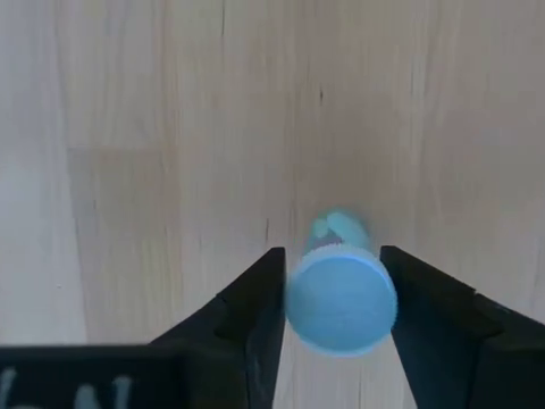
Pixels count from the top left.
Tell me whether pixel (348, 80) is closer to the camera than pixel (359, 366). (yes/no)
Yes.
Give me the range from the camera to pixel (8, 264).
About 18 centimetres.
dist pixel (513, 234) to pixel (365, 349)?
About 9 centimetres.
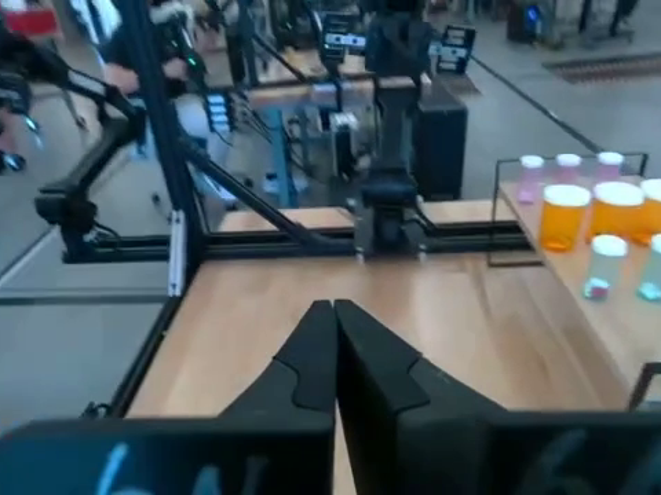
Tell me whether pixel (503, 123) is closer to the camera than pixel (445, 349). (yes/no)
No.
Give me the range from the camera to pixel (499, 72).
About 491 centimetres.
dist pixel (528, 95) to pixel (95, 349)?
About 417 centimetres.
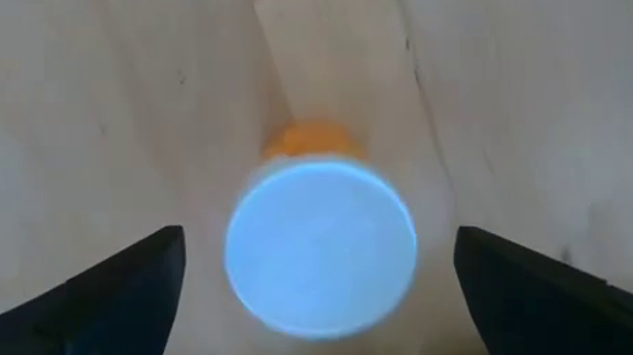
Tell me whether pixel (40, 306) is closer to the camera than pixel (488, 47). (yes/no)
Yes.
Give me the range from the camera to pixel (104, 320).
About 6 centimetres.
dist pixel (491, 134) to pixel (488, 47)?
About 3 centimetres.
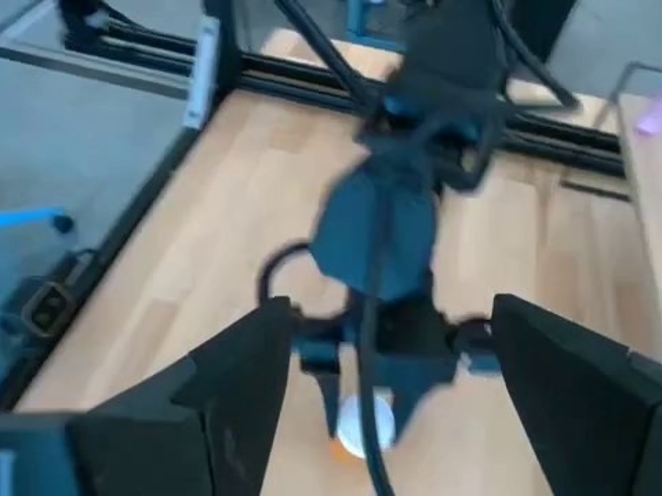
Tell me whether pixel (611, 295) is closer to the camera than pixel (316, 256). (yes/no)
No.
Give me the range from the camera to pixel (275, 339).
About 9 centimetres.
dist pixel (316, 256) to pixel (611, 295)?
About 45 centimetres.
